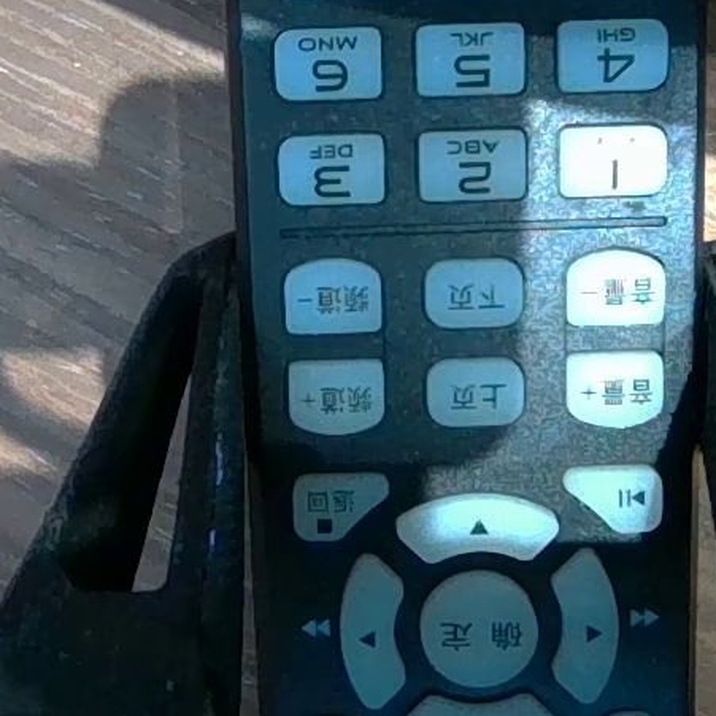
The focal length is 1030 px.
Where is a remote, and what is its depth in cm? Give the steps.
Location: (465, 80)
Endpoints: (242, 285), (696, 285)
Apparent size = 696 - 242 = 454 px
Real size ≈ 4.0 cm
Depth = focal length · real size / apparent size = 1030 · 4.0 / 454 = 9.1 cm
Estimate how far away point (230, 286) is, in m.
0.096
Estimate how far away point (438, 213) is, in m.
0.091
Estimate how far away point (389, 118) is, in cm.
9.0
